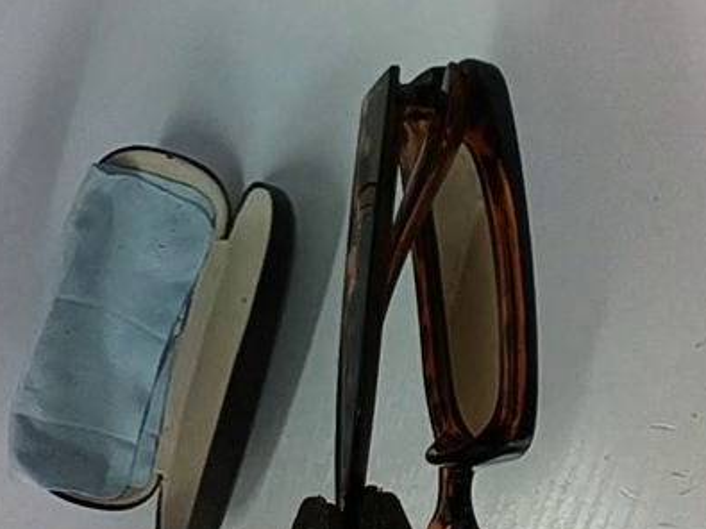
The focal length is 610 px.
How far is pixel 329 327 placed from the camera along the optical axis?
231 mm

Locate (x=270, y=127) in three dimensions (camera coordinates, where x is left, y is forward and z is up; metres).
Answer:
(0.034, 0.245, 0.056)

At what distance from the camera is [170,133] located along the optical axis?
26.7 cm

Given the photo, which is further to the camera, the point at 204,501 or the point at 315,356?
the point at 315,356

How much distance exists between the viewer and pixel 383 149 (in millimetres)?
94

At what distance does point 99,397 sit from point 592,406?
19.5 cm

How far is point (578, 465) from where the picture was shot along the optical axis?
0.630 ft

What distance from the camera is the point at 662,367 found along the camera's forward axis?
182 mm

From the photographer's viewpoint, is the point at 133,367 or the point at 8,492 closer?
the point at 133,367

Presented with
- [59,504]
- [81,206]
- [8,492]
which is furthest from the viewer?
[8,492]

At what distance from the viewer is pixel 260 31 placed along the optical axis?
24.9 cm

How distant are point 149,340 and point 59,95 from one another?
15.4 centimetres

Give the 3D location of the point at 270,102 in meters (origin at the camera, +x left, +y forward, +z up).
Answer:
(0.034, 0.245, 0.066)

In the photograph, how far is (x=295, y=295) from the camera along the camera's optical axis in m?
0.237

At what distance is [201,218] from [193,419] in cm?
8.1

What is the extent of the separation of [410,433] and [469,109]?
149mm

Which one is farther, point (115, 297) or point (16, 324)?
point (16, 324)

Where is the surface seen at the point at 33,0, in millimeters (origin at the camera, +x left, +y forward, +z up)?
(200, 322, 161)

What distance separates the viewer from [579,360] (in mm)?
194

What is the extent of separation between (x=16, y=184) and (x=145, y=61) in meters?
0.113

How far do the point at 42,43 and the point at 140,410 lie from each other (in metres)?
0.221

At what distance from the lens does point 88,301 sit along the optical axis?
237 millimetres

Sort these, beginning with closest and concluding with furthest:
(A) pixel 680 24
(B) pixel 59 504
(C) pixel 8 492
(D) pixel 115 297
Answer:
(A) pixel 680 24 < (D) pixel 115 297 < (B) pixel 59 504 < (C) pixel 8 492
